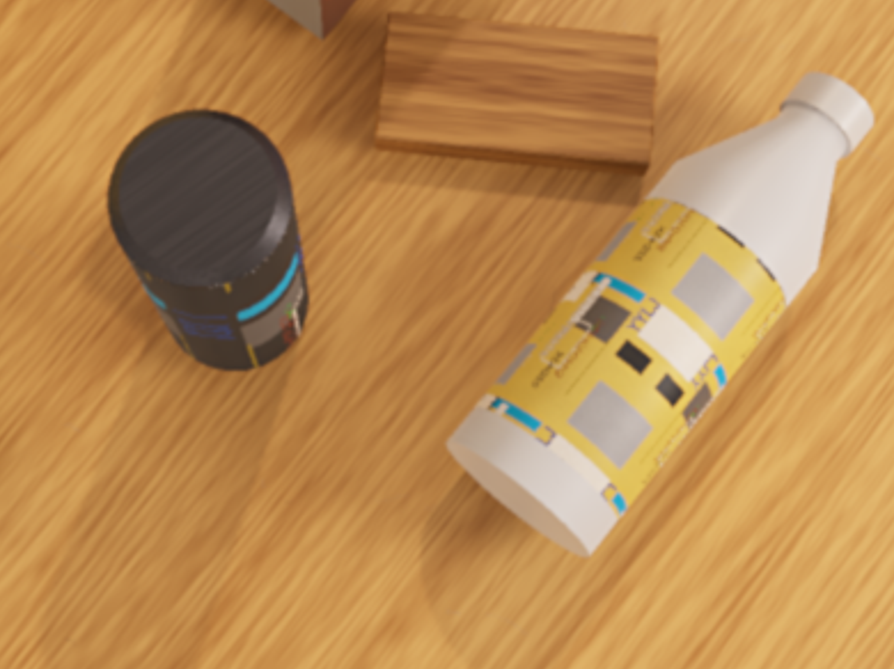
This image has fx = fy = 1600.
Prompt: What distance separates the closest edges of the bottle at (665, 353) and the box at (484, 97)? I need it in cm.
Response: 1.1 cm.

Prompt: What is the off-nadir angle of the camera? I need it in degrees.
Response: 13°.

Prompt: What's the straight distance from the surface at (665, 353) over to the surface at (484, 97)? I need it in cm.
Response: 12.7 cm.

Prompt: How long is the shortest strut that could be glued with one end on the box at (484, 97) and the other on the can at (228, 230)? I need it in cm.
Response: 5.0 cm.

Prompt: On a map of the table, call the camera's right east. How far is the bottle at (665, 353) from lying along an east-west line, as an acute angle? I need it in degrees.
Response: 51°.

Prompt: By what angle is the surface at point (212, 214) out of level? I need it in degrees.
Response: 0°.

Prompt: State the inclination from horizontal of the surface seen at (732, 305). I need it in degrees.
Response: 30°.

